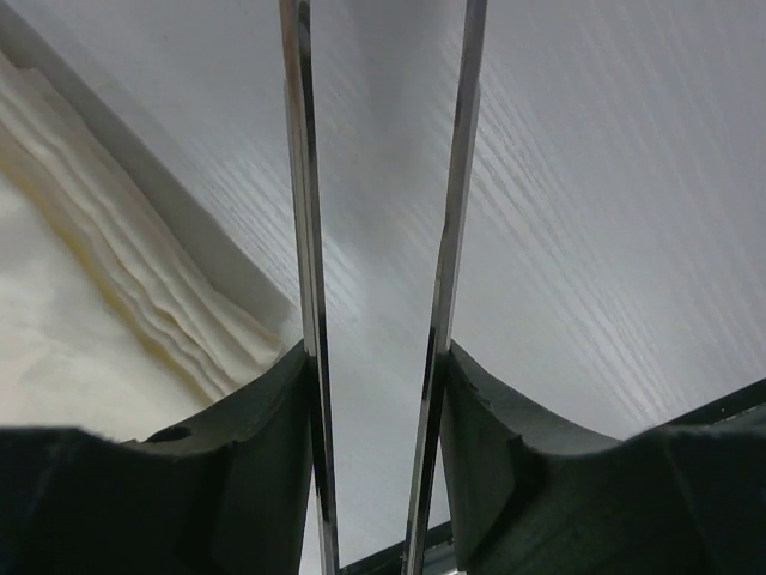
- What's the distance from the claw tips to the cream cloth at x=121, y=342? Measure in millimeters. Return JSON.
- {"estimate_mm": 91}
